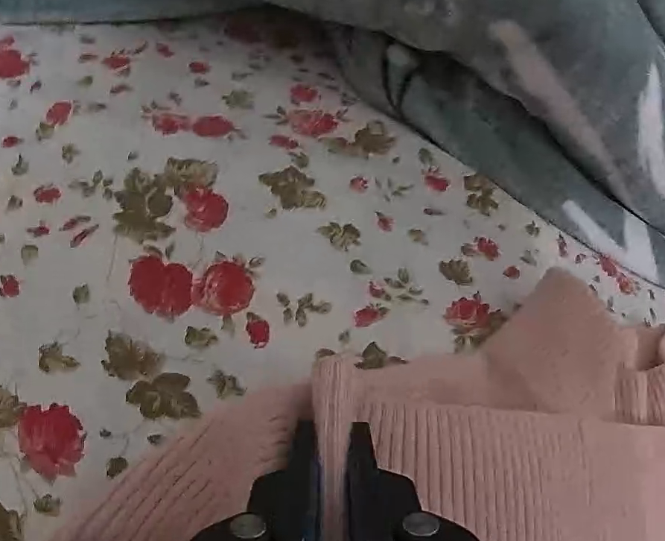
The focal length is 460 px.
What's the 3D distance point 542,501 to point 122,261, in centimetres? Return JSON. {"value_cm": 15.3}
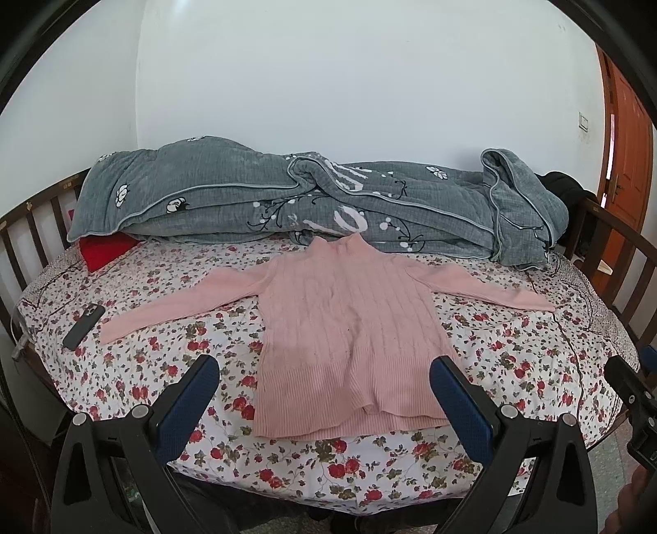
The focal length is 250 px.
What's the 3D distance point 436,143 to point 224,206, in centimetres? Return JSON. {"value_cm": 80.7}
